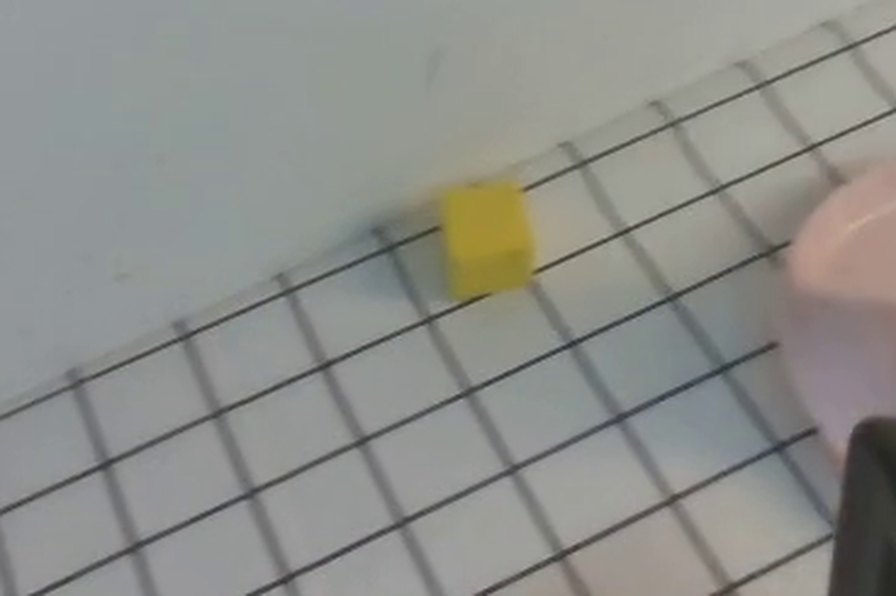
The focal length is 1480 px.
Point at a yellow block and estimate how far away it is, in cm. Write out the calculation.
Pixel: (490, 246)
Edges: (481, 185), (495, 291)
Size in pixels = √((495 - 481)² + (291 - 185)²) = 107 px
Physical size ≈ 4.8 cm
Depth = focal length · physical size / size in pixels = 1480 · 4.8 / 107 = 66.4 cm
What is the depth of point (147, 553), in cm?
61.3
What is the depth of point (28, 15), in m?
0.501
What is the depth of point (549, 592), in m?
0.587
